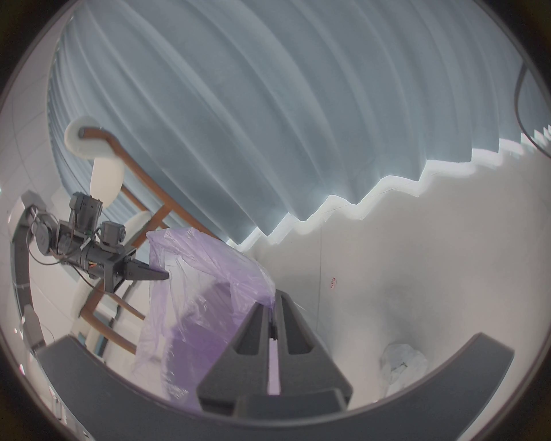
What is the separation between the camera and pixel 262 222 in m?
0.618

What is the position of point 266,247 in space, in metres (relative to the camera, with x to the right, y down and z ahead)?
(-0.031, 0.105, 0.590)

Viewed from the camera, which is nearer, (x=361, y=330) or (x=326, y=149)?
(x=361, y=330)

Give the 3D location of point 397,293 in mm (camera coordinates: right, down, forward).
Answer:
(252, 147, 229)

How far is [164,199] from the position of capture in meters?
0.368

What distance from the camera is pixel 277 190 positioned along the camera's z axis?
1.700 feet

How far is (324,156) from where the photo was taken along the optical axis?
414 mm

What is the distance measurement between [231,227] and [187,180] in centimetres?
28.5

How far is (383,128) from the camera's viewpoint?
0.325m

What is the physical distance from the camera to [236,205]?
2.098ft

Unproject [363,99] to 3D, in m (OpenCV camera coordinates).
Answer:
(0.246, -0.335, 0.297)

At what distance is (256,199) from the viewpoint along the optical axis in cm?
57.4

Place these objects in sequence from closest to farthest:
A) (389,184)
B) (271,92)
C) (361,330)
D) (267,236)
(361,330), (271,92), (389,184), (267,236)

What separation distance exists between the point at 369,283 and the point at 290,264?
25.4 centimetres

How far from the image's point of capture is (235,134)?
0.401 m

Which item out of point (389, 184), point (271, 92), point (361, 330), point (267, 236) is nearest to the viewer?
point (361, 330)

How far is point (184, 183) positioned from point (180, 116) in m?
0.267

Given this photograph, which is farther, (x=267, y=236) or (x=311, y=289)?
(x=267, y=236)

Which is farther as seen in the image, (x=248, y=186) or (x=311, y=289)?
(x=248, y=186)

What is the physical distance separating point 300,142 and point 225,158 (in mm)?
259

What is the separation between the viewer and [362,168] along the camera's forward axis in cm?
40.3

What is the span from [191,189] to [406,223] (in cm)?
76.3

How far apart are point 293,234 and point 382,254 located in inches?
13.13
